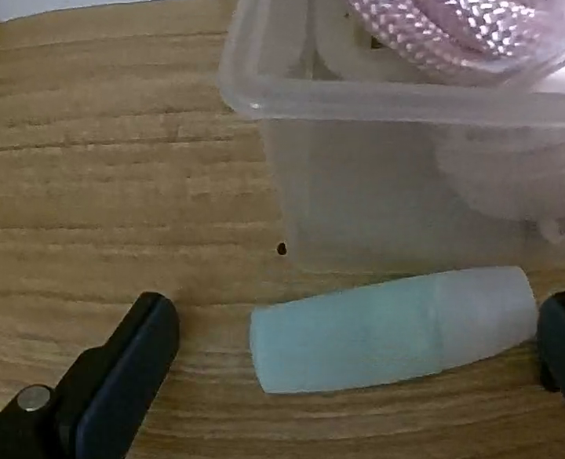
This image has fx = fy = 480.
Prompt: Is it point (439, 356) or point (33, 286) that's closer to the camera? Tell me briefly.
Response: Closer: point (439, 356)

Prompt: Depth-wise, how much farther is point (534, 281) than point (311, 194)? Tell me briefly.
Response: by 3.0 centimeters

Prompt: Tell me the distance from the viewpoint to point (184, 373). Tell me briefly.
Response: 12.1 centimeters or so.

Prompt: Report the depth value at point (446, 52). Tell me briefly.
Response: Looks like 8.0 centimeters.

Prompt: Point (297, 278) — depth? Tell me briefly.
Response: 13.2 centimeters, roughly.

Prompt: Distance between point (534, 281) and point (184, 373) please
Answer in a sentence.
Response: It's about 10.0 centimeters.

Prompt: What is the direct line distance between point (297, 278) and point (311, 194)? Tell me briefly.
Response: 4.3 centimeters or so.

